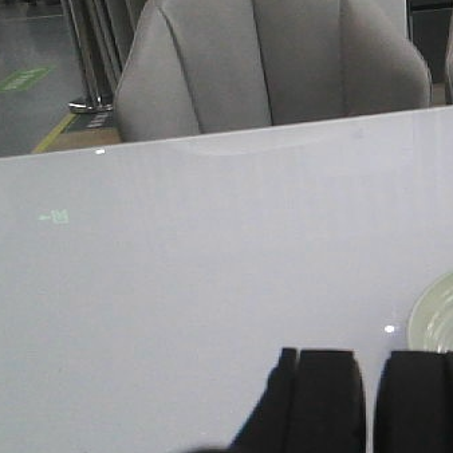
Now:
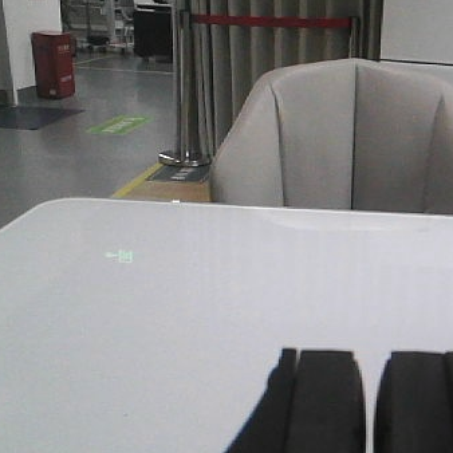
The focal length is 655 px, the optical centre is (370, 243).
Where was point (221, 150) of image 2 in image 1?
[121, 85]
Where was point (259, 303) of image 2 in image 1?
[184, 236]
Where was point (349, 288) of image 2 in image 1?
[275, 205]
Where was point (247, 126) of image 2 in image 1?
[143, 55]
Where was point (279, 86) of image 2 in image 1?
[169, 7]
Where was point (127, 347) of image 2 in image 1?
[52, 304]
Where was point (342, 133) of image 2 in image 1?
[247, 47]
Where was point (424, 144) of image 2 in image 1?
[334, 44]
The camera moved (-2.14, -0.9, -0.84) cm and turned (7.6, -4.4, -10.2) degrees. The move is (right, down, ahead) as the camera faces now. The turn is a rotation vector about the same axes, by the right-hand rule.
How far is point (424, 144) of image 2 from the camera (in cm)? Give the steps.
Match in image 1: (334, 44)
Lens distortion: small
Without the rotation = (334, 44) rotated by (-7.6, 4.4, 10.2) degrees = (412, 137)
Shift in x = 412 - 424 = -12 px
Pixels from centre = 412 - 370 = 42 px
Depth = (focal length * move right - pixels from centre * move ahead) / shift = (655 * (-2.14) - 42 * (-0.84)) / (-12) = (-1401.7 - (-35.28)) / (-12) = -1366.42 / (-12) = 113.9 cm
